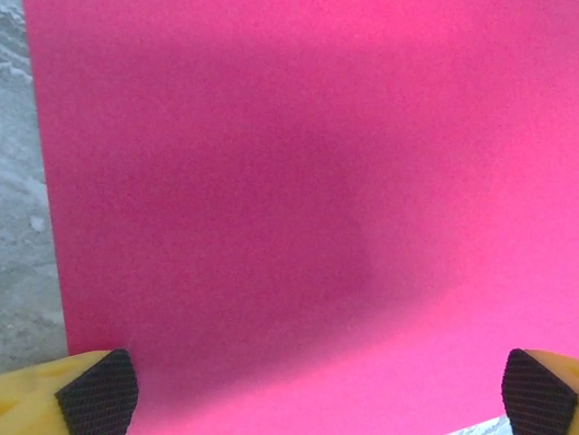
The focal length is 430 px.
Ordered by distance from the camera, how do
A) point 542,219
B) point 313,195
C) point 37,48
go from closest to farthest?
point 37,48
point 313,195
point 542,219

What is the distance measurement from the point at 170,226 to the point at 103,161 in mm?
19

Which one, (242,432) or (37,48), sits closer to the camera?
(37,48)

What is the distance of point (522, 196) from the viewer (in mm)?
125

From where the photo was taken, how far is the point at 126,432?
0.322 feet

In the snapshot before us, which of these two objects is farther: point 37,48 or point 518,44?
point 518,44

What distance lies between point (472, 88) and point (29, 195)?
108mm

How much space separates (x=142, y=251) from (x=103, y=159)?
21 mm

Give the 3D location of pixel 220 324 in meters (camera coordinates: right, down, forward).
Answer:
(-0.016, 0.025, 0.101)

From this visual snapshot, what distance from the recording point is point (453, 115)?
0.366ft

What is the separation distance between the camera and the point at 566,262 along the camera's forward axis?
135 millimetres

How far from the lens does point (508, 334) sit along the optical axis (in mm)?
131

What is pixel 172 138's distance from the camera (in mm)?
91

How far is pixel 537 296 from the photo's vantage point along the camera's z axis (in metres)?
0.13

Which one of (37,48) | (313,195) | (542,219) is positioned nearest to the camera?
(37,48)

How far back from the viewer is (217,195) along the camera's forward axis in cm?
9.6

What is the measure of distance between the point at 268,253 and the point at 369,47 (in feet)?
0.18

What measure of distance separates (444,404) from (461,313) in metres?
0.03

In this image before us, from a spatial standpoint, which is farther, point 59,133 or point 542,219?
point 542,219

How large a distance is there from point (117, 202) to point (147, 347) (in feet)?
0.11

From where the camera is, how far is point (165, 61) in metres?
0.09

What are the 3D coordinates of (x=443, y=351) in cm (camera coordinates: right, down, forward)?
(4.5, 3.9, 12.4)

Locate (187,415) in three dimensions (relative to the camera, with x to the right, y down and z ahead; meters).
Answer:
(-0.024, 0.046, 0.102)
